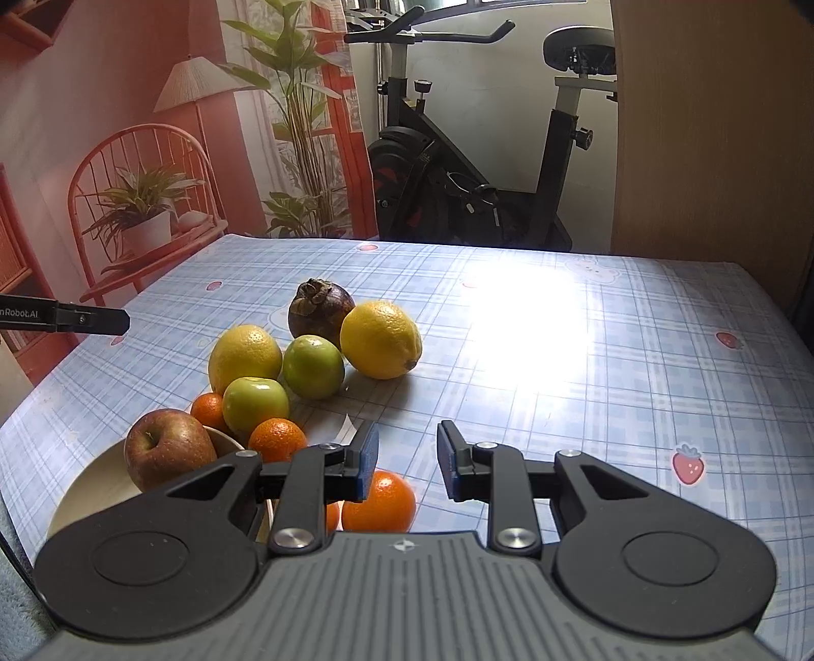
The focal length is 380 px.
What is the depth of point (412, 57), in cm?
118.9
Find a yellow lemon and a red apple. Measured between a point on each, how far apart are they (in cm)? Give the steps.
Yellow lemon: at (380, 340), depth ≈ 26.2 cm
Red apple: at (168, 444), depth ≈ 18.1 cm
Gap in the image plane ≈ 13.3 cm
Depth gap = 26.2 - 18.1 = 8.1 cm
Distance = sqrt(gap in the image plane^2 + depth gap^2) = sqrt(13.3^2 + 8.1^2) = 15.6 cm
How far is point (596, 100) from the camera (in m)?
0.893
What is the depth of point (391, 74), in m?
1.012
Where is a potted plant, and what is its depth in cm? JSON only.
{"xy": [137, 216], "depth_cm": 75.8}
